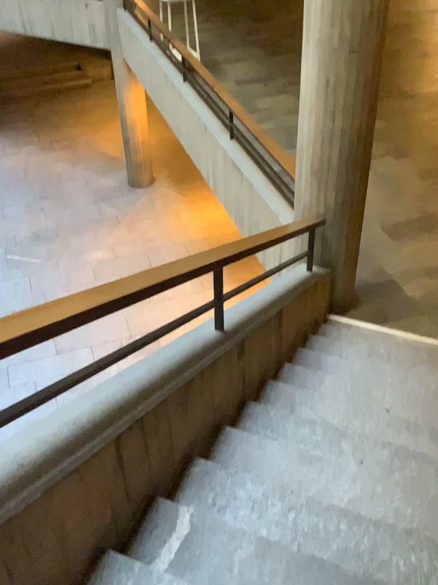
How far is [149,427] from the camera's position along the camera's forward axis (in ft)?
7.69

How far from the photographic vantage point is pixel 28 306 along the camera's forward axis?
1688 mm

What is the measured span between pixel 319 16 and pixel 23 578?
357cm

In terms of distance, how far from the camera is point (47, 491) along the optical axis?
5.68 ft

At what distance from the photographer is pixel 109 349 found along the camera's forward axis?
2122mm

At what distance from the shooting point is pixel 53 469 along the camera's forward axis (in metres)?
1.77

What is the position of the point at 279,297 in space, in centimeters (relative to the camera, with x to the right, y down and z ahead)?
(36, 3, 390)

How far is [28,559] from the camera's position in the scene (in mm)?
1715

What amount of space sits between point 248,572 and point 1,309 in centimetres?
118

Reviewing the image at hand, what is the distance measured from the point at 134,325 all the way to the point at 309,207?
2786mm

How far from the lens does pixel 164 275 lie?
2.37 m

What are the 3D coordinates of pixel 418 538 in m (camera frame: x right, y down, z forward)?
(0.74, 0.91, 2.49)

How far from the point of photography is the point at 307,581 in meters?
2.15

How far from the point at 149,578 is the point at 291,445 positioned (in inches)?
44.5

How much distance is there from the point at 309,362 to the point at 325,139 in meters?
1.55

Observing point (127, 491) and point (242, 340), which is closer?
point (127, 491)

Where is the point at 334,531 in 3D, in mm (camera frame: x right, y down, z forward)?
(422, 874, 2441)

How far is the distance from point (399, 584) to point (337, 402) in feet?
4.70

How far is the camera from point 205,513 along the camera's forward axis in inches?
95.3
